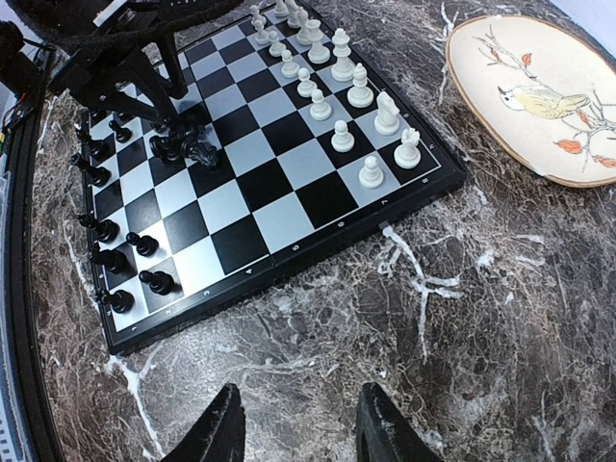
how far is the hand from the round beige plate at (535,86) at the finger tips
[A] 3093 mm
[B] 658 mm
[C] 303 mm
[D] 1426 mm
C
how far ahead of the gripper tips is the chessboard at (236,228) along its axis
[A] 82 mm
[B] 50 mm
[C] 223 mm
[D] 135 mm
D
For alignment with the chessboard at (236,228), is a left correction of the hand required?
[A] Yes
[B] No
A
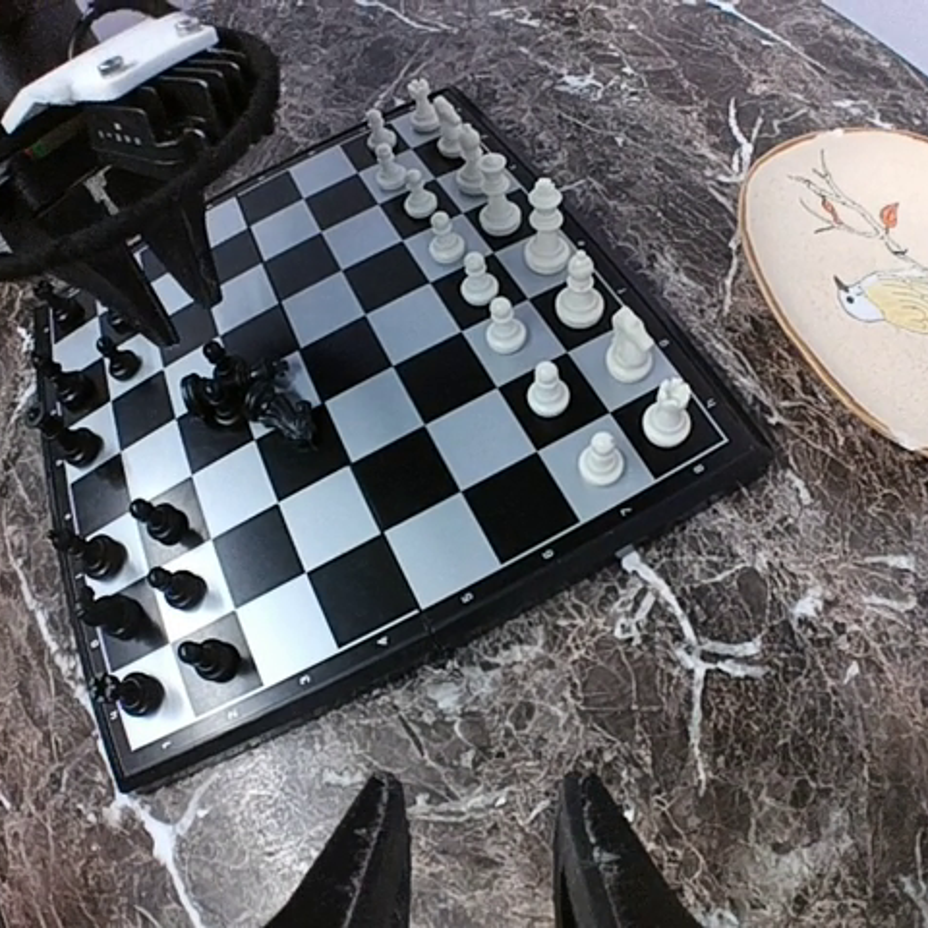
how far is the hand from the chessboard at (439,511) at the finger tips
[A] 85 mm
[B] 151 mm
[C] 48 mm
B
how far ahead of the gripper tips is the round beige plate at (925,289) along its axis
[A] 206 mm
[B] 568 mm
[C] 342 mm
A
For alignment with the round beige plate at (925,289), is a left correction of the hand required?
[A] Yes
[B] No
B
